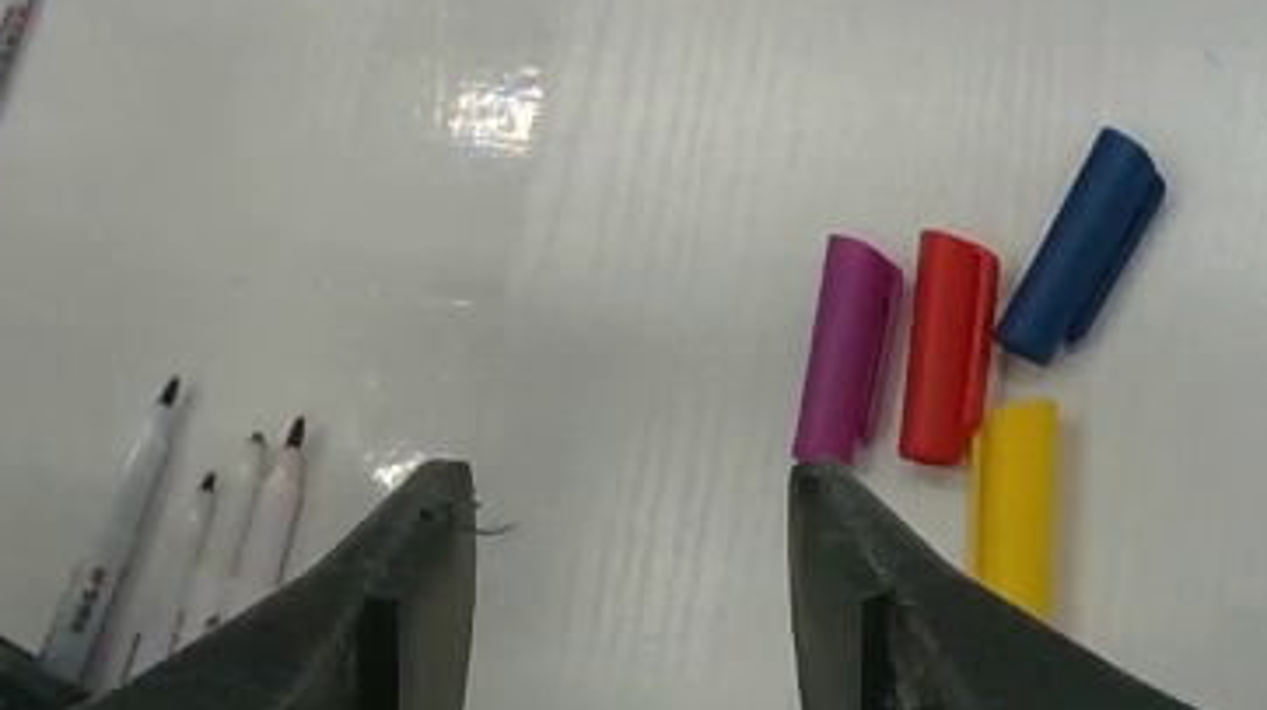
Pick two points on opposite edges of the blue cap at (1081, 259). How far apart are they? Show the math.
Physical size ≈ 4.0 cm
Opposite edges: (1029, 357), (1141, 148)
Size in pixels = √((1141 − 1029)² + (357 − 148)²) = 237 px
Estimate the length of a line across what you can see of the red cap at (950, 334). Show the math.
Physical size ≈ 4.0 cm
Opposite edges: (937, 464), (961, 238)
Size in pixels = √((961 − 937)² + (464 − 238)²) = 227 px
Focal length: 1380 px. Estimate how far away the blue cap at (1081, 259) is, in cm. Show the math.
Distance = focal length × physical size ÷ size in pixels = 1380 × 4.0 ÷ 237 = 23.3 cm
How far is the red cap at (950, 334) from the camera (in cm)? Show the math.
Distance = focal length × physical size ÷ size in pixels = 1380 × 4.0 ÷ 227 = 24.3 cm
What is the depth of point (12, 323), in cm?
33.9
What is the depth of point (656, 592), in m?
0.26
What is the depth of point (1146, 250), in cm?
23.8
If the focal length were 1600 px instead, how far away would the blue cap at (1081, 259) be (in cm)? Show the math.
Distance = focal length × physical size ÷ size in pixels = 1600 × 4.0 ÷ 237 = 27.0 cm
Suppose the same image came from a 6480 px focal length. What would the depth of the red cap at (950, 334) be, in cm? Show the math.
Distance = focal length × physical size ÷ size in pixels = 6480 × 4.0 ÷ 227 = 114.2 cm
